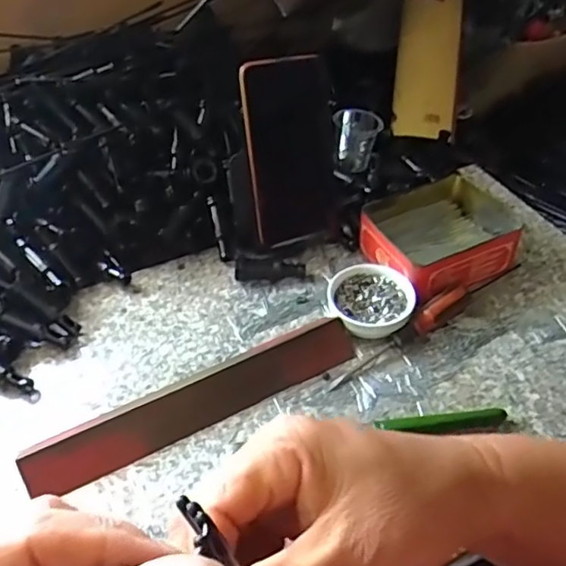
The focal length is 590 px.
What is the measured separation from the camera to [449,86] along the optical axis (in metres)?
0.729

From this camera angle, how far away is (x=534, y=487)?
9.27 inches

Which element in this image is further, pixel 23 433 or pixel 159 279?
pixel 159 279

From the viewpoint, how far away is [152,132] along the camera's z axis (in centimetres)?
60.0

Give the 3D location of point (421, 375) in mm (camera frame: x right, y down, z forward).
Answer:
(112, 74, 477)

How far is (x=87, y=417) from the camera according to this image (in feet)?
1.540

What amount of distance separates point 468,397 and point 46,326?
354 mm

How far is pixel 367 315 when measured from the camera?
511mm

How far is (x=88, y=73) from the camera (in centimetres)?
58.8

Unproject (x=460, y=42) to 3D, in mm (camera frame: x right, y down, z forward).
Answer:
(222, -301, 739)

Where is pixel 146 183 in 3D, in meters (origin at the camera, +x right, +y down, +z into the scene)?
(-0.139, -0.101, 0.602)

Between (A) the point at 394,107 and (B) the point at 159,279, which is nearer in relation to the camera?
(B) the point at 159,279

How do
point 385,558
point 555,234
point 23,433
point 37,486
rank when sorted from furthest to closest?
point 555,234 → point 23,433 → point 37,486 → point 385,558

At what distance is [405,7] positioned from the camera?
725mm

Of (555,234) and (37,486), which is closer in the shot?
(37,486)

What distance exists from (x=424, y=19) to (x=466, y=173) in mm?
202

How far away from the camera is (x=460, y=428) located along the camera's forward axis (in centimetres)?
44.5

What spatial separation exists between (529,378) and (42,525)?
0.409m

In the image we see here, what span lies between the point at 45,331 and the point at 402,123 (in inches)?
18.33

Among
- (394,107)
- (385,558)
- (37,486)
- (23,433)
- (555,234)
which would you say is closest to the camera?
(385,558)

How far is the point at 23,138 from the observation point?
572mm

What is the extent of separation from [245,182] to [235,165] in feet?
0.057

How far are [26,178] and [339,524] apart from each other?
1.590 ft
